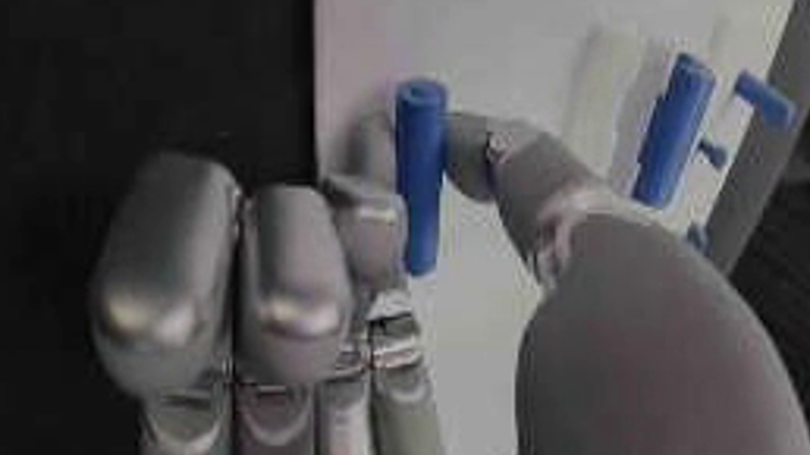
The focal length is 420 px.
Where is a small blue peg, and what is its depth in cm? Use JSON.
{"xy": [422, 177], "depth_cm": 12.1}
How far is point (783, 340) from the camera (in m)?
1.19
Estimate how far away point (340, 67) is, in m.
0.11
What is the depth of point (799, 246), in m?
1.64
